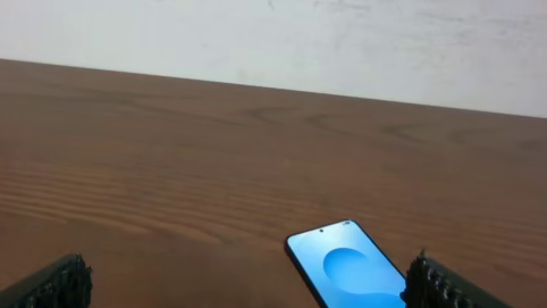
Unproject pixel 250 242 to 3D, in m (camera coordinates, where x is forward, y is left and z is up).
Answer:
(0.323, 0.021, -0.077)

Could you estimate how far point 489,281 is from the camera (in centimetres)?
32.0

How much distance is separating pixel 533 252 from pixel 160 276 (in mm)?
337

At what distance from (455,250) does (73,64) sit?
0.61 meters

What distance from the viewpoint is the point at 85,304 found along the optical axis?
9.3cm

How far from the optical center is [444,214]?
1.277 feet

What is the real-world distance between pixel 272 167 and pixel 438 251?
0.605 feet

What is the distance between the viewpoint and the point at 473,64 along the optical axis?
1.916 feet

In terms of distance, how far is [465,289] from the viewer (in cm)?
7.7

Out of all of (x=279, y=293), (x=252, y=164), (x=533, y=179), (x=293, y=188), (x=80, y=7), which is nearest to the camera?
(x=279, y=293)

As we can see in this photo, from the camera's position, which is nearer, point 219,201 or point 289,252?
point 289,252

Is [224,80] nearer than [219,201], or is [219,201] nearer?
[219,201]

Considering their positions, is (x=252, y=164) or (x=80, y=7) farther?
(x=80, y=7)

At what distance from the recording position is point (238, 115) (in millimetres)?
521

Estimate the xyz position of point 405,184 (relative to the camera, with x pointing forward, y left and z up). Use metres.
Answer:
(0.424, -0.148, -0.034)

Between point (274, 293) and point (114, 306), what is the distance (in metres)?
0.12

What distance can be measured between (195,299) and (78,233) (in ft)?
0.40

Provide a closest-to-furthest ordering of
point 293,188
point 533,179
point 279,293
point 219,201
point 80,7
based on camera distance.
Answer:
point 279,293, point 219,201, point 293,188, point 533,179, point 80,7

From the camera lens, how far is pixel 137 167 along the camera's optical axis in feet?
1.29

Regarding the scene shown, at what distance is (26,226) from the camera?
30.6 cm

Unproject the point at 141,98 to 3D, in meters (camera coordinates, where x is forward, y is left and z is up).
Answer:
(0.533, 0.196, 0.082)

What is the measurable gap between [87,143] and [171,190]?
135 mm

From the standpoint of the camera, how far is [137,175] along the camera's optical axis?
0.38 metres
